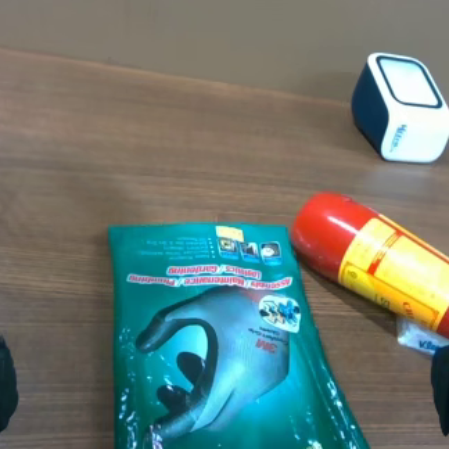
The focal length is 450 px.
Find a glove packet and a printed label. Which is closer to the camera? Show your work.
Glove packet: at (225, 384), depth: about 24.4 cm
Printed label: at (394, 270), depth: about 29.7 cm
Comparison: 24.4 < 29.7
Closer: glove packet
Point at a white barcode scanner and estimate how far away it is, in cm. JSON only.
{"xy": [398, 104], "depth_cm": 51.0}
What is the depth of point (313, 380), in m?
0.259
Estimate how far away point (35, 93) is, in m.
0.488
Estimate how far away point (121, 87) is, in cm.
53.8
